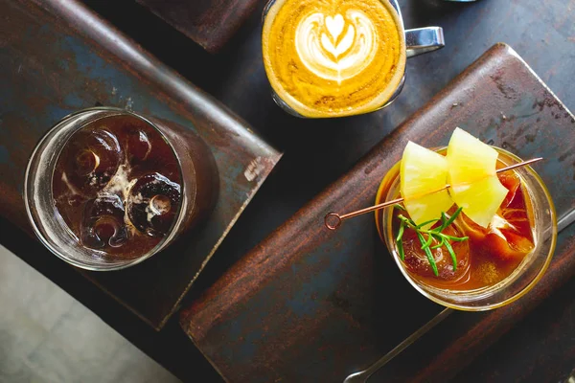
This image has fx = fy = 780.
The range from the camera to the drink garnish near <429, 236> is 37.4cm.
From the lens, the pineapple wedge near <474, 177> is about 36.5cm away.
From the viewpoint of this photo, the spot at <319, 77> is 42.8cm away.
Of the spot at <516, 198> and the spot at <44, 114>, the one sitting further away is the spot at <44, 114>.
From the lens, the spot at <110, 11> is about 50.0cm away.
